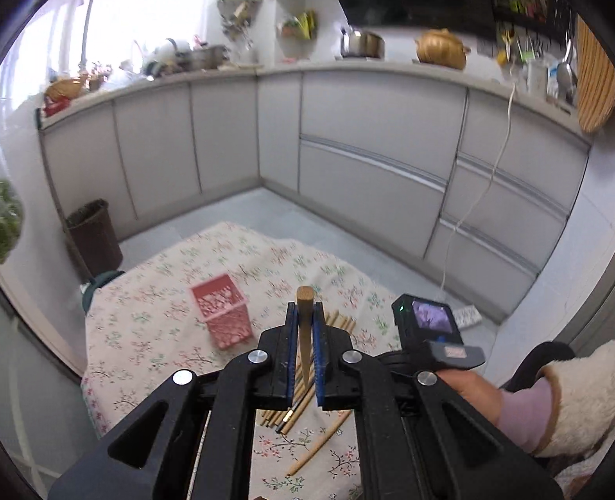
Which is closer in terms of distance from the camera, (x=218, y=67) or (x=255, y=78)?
(x=218, y=67)

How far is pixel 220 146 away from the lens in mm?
1222

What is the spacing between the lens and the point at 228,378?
0.065 m

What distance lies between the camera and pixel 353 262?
99.0 cm

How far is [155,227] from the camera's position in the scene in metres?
1.152

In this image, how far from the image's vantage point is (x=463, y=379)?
0.161 metres

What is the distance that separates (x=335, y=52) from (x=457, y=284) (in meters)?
1.613

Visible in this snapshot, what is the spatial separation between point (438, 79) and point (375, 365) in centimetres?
82.1

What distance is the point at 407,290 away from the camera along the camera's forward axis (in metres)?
0.871

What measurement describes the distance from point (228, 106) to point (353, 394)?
55.89 inches

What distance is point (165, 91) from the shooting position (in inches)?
32.80

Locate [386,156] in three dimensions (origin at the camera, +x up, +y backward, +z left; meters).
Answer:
(0.346, -0.810, -0.291)

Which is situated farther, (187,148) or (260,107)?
(260,107)

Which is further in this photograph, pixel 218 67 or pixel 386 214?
pixel 218 67

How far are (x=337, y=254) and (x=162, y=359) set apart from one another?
2.667ft

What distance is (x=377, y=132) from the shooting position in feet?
2.598

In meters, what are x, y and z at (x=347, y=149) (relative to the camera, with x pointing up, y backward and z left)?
(0.417, -0.929, -0.167)
